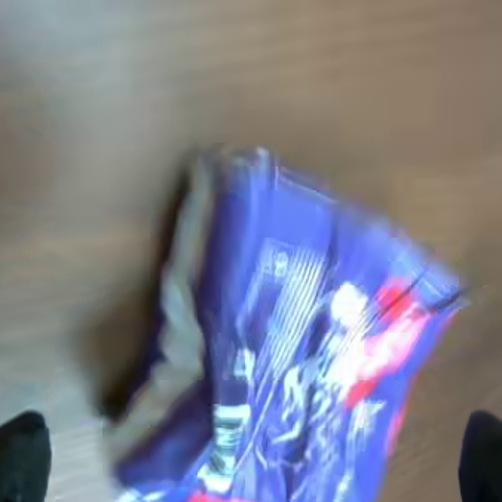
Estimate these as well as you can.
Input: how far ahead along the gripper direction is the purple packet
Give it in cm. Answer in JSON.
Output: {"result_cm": 4.6}
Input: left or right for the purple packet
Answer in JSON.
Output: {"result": "right"}
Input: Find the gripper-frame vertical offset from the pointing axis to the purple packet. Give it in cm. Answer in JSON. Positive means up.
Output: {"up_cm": 0.4}
